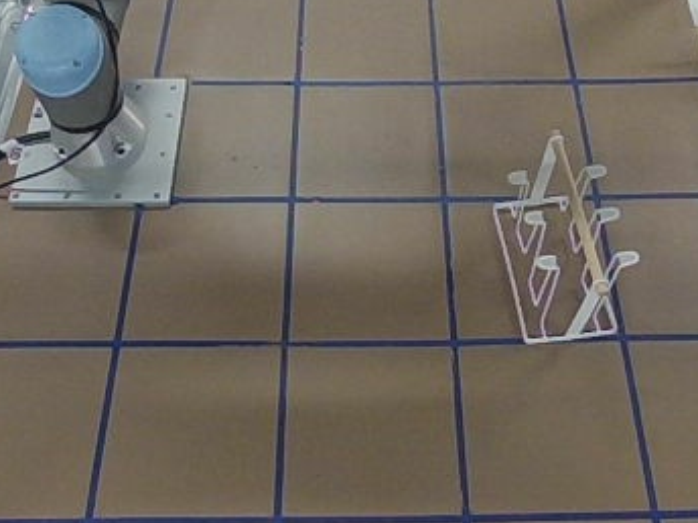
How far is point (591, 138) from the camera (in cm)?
123.1
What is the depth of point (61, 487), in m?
0.96
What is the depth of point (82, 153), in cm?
115.4
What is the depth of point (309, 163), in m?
1.21
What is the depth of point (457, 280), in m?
1.11
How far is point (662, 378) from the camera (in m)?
1.03
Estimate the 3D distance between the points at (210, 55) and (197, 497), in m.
0.75
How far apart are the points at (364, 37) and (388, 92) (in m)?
0.14
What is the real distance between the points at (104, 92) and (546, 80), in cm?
72.7
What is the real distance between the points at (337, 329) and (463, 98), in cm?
47.1
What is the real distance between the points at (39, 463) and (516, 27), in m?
1.04
